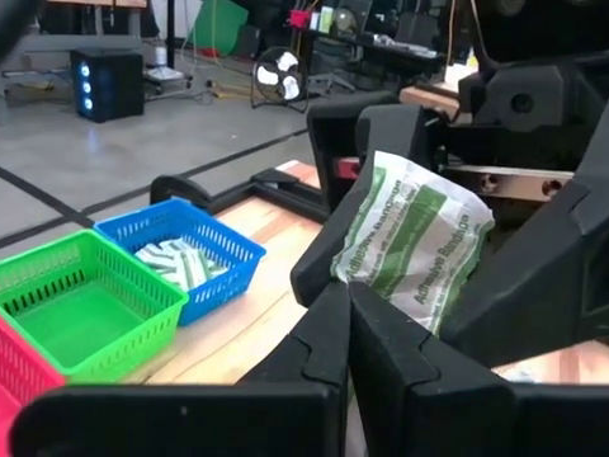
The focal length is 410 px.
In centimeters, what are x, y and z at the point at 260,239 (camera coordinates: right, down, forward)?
(-5.9, 1.5, 56.4)

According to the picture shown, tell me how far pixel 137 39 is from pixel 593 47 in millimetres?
4016

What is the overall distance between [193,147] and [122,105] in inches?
31.83

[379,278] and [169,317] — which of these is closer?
[379,278]

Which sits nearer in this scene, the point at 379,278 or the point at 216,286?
the point at 379,278

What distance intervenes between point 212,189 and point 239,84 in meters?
2.737

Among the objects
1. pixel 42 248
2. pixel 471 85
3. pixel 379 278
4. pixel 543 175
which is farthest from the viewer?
pixel 42 248

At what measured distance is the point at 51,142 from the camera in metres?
2.813

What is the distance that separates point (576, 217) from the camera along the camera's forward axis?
0.085m

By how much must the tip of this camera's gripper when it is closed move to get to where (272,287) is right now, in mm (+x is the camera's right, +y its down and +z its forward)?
(-49, 48, 369)

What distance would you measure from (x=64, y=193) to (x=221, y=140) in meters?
1.365

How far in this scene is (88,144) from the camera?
9.476 feet

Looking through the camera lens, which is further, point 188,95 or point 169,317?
point 188,95

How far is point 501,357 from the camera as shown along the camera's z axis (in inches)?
3.28

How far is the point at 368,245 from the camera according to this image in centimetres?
10.2

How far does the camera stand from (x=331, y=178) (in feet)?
0.624

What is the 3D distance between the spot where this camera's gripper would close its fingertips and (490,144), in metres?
0.082

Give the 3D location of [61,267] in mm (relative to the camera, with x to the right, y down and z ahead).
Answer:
(-238, 38, 403)

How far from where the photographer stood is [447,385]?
57 mm

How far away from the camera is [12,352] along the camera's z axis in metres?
0.298

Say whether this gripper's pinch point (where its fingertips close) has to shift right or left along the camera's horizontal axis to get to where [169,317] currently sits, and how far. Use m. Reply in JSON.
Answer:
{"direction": "left", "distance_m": 0.126}

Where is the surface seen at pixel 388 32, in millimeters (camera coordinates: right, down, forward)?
(911, -2112, 4416)

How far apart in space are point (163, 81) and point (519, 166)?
444.5 cm

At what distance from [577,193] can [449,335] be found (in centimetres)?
4.5

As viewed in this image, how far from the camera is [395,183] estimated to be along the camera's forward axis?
0.337 feet

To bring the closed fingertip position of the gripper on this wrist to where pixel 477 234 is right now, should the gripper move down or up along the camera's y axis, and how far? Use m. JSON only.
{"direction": "up", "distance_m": 0.019}

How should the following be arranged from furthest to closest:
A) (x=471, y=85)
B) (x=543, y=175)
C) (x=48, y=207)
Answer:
1. (x=48, y=207)
2. (x=471, y=85)
3. (x=543, y=175)
